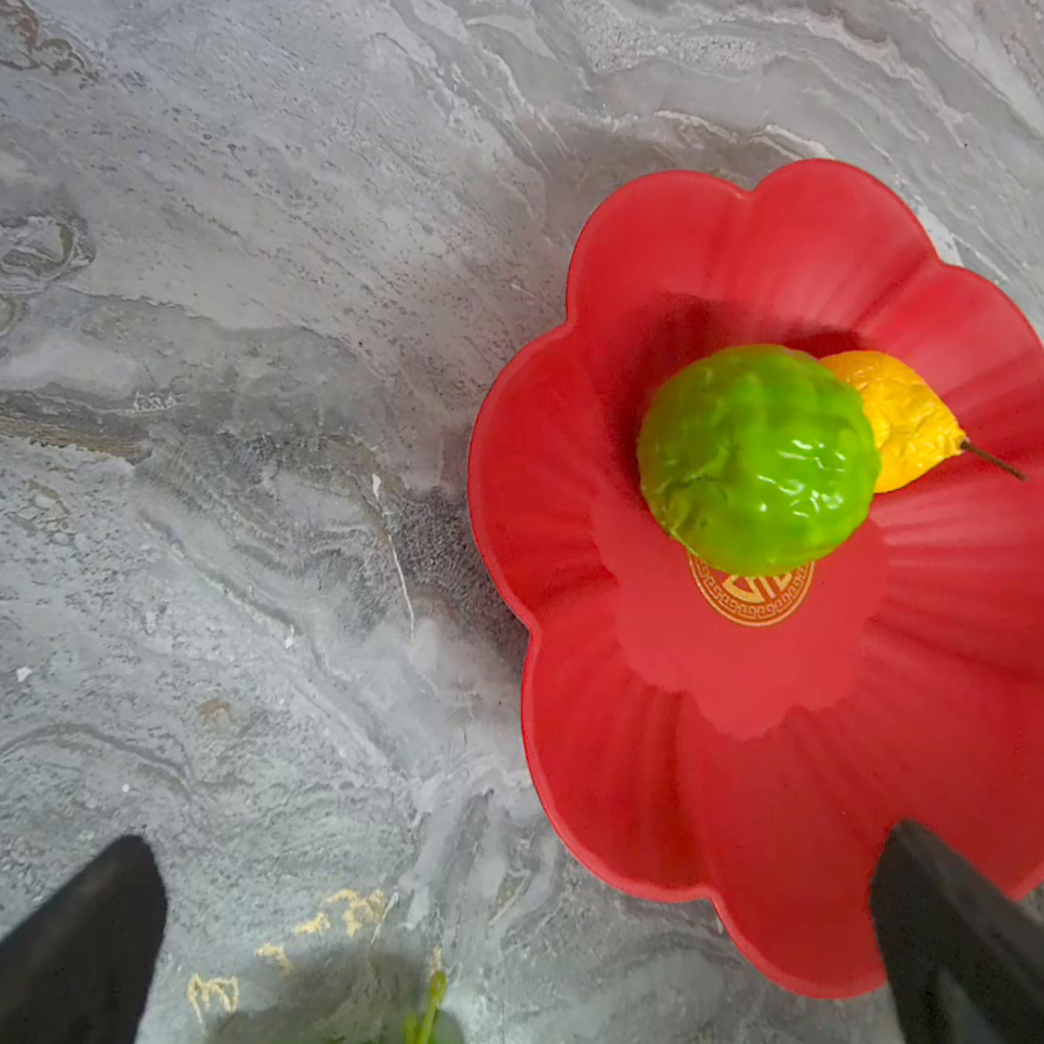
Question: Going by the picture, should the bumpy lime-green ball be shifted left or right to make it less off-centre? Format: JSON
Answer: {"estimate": "left"}

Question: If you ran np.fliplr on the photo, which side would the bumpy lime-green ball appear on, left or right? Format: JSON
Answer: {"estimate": "left"}

